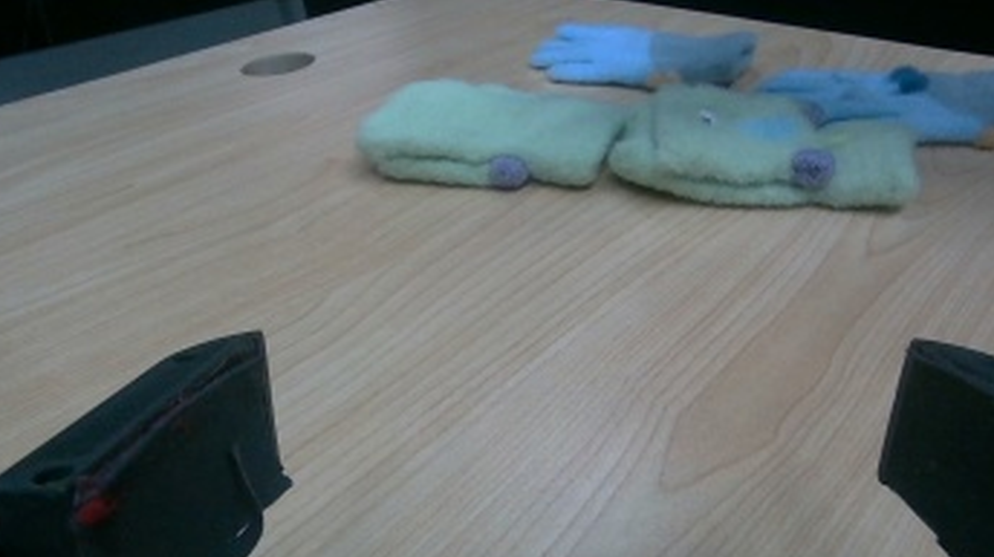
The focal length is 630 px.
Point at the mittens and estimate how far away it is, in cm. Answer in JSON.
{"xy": [483, 134], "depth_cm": 26.7}
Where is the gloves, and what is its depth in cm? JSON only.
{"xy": [637, 50], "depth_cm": 36.5}
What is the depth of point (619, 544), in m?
0.14
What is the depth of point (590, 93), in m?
0.35
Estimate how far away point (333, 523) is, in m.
0.15
